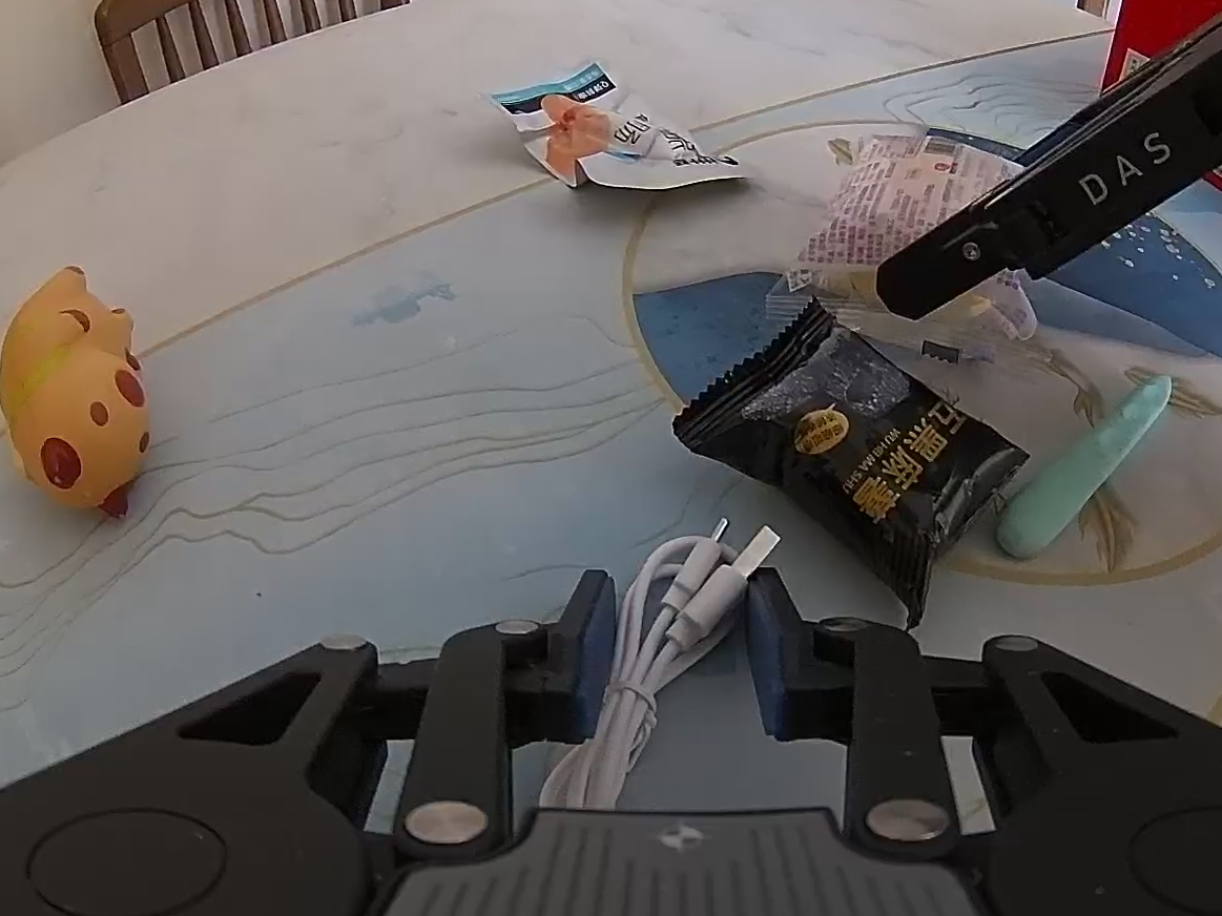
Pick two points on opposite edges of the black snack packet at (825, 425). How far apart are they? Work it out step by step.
Physical span ~ 6.6 cm
Endpoints: (744, 361), (961, 534)
Span in pixels = sqrt((961 - 744)**2 + (534 - 361)**2) = 278 px
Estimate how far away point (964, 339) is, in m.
0.227
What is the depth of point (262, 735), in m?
0.077
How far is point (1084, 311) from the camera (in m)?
0.255
